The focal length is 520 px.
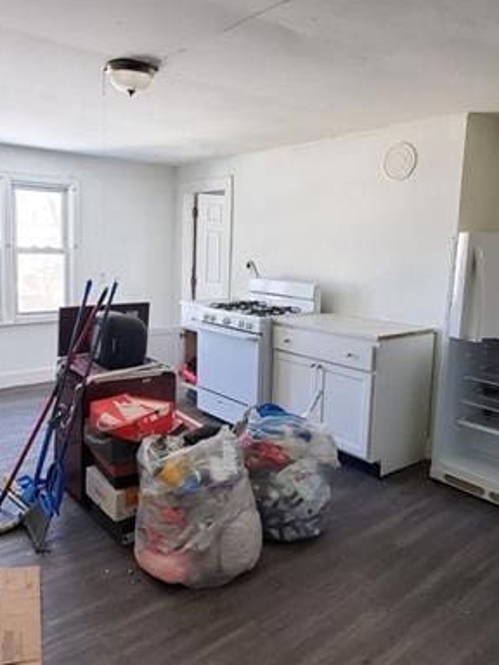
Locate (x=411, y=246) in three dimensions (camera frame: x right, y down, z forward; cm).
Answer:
(109, -60, 362)

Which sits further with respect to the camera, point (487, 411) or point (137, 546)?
point (487, 411)

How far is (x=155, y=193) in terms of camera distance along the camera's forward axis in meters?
5.56

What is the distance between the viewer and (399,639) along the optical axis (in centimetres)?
203

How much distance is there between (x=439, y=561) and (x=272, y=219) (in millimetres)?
3006

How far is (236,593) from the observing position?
2.21 metres

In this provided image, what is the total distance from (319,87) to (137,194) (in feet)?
10.3

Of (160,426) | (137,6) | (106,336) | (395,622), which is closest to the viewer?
(137,6)

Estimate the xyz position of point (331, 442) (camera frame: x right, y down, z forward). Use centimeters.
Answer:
(40, 55, 270)

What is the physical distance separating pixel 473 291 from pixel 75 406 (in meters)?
2.25

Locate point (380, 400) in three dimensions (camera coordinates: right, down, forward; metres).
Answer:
(0.77, 0.40, 3.21)

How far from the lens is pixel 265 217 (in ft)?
15.3

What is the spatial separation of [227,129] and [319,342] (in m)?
1.72

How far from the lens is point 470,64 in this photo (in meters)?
2.39

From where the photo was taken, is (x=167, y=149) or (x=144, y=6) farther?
(x=167, y=149)

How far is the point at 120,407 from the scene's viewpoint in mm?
2585

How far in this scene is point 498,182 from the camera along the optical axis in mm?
3622

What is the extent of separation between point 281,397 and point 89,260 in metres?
2.66

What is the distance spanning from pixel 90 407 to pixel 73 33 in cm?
176

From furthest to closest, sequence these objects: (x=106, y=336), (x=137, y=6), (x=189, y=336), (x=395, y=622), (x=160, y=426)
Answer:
(x=189, y=336)
(x=106, y=336)
(x=160, y=426)
(x=395, y=622)
(x=137, y=6)

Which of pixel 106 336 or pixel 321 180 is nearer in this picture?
pixel 106 336

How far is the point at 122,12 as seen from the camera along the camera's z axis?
1.85m

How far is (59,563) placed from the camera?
2.30 m
